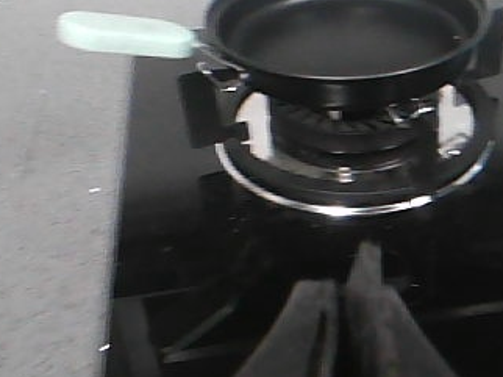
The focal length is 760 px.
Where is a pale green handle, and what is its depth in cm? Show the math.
Pixel: (86, 30)
Opposite edges: (56, 28), (196, 41)
Apparent size = √((196 − 56)² + (41 − 28)²) = 141 px
Physical size ≈ 6.5 cm
Distance from the camera = focal length × physical size / apparent size = 760 × 6.5 / 141 = 35.0 cm
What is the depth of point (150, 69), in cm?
57.0
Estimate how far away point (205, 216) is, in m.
0.432
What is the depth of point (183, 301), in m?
0.381
